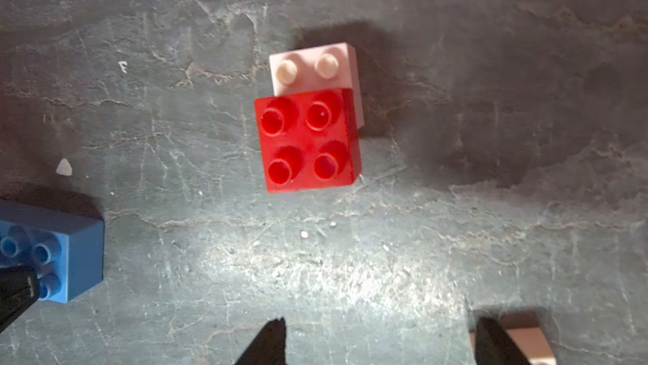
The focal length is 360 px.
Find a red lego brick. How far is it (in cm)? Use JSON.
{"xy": [305, 122], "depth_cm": 12.4}
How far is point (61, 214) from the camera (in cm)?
18.1
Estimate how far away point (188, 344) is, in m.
0.184
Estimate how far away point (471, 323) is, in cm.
16.5
